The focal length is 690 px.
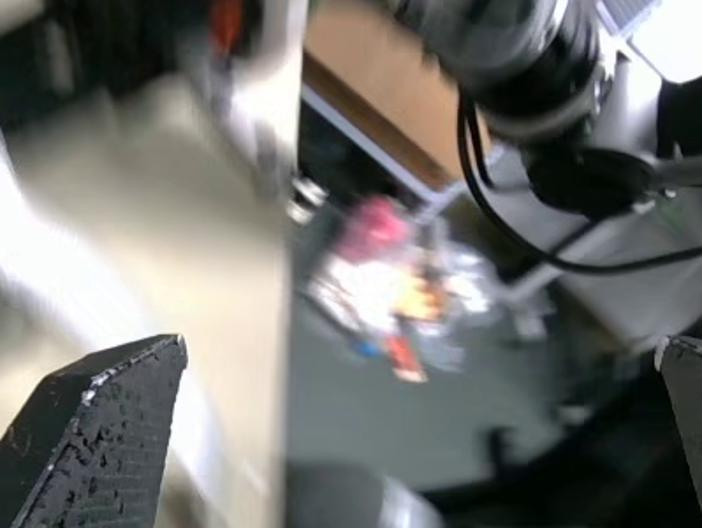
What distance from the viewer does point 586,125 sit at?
1.107ft

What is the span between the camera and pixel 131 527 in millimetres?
82

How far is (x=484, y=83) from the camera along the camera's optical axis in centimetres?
31.1

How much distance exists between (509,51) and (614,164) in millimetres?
96

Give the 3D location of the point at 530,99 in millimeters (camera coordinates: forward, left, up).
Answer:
(319, -82, 75)

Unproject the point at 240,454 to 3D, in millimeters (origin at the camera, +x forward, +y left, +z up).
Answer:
(224, 36, -63)

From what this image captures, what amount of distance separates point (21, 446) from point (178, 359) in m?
0.039

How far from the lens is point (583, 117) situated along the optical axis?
33.1 cm

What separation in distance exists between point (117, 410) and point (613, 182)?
0.322 meters

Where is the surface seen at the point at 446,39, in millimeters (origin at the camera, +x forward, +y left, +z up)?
(286, -39, 91)

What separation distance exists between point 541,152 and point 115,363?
30.8cm

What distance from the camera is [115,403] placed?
0.078 metres

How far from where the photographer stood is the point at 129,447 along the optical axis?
0.082 meters

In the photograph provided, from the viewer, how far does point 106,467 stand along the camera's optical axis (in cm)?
7.5

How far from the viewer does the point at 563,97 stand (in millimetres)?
320

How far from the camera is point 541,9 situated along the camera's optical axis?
27.9cm
